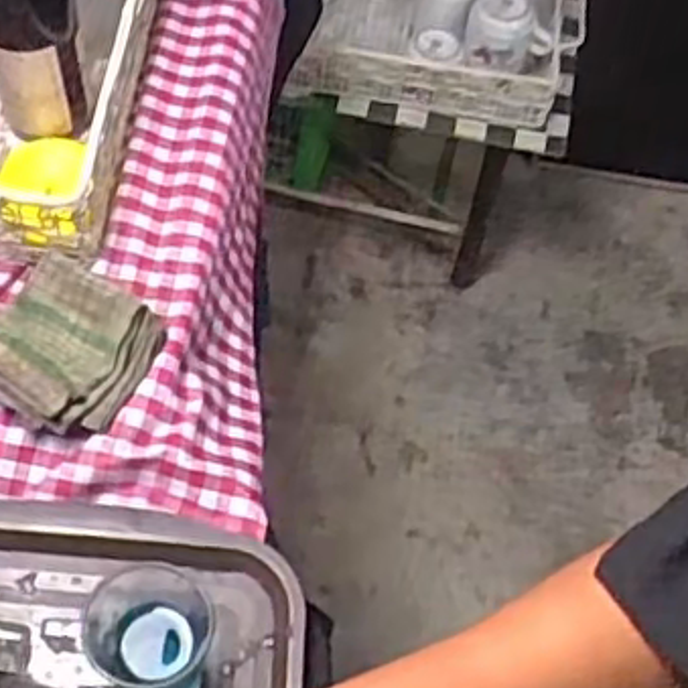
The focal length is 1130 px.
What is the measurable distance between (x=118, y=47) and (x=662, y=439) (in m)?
1.14

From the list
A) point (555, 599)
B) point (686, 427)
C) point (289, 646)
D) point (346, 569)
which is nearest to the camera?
point (555, 599)

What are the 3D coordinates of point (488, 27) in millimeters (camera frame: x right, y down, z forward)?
(184, -407, 1465)

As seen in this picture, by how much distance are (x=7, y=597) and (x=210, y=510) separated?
0.15 meters

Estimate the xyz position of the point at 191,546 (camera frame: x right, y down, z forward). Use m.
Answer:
(-0.105, 0.140, 0.773)

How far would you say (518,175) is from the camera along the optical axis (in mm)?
1901

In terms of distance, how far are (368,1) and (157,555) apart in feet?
3.55

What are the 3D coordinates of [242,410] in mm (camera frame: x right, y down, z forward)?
(-78, 52, 865)

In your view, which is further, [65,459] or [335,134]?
[335,134]

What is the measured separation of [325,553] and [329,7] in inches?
30.57

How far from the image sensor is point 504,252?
191.5 centimetres

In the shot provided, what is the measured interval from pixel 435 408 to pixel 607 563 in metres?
1.28

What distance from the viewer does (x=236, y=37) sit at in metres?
1.01

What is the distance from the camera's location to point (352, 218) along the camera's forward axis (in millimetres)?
1903

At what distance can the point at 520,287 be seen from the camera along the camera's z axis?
6.177 ft

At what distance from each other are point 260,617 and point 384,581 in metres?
0.83

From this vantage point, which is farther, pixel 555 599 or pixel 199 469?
pixel 199 469

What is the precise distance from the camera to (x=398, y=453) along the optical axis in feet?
5.52

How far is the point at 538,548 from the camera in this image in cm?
162.1

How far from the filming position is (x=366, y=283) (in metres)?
1.89

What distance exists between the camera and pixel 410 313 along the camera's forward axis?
1.86 meters

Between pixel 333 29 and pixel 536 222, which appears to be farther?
pixel 536 222

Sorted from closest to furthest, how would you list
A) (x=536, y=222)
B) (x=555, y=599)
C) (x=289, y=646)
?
(x=555, y=599) < (x=289, y=646) < (x=536, y=222)
